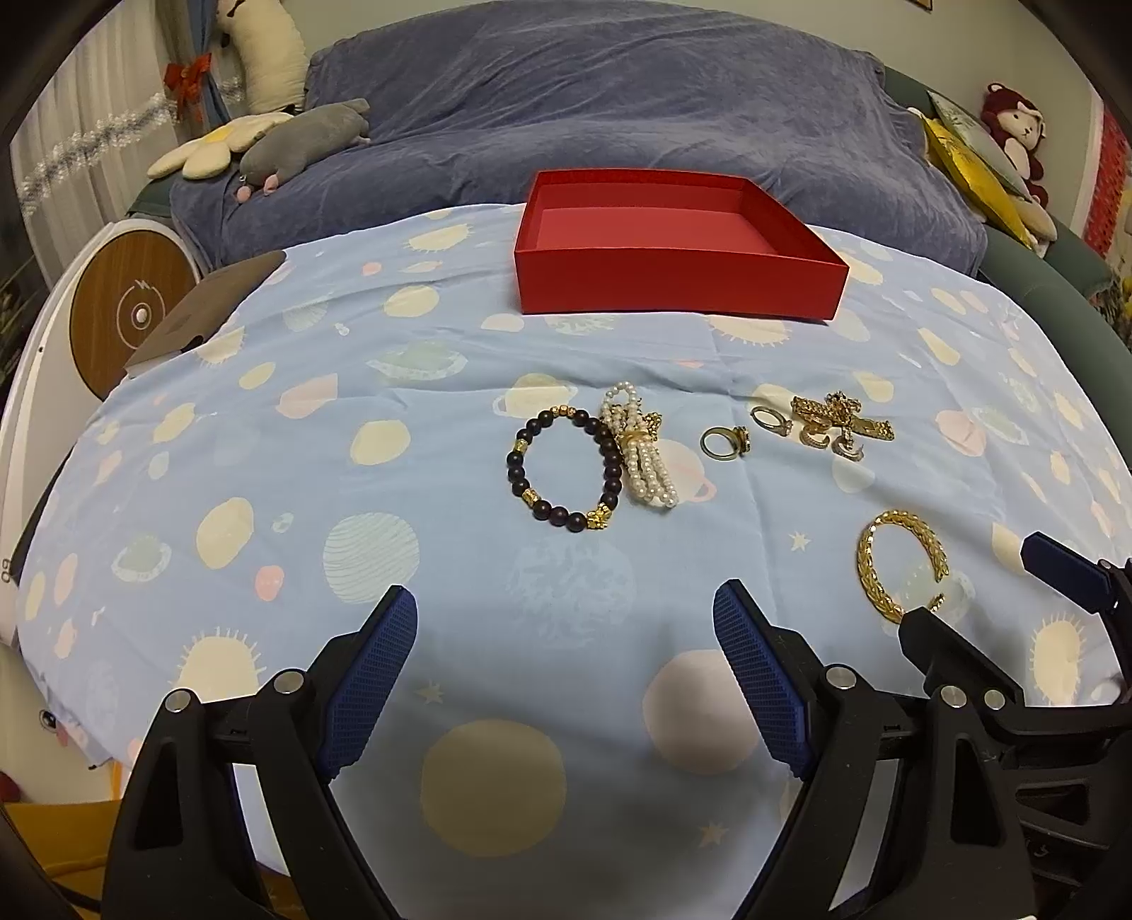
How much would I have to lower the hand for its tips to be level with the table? Approximately 3.8 cm
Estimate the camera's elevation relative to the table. Approximately 16.3 cm
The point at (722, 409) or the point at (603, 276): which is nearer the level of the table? The point at (722, 409)
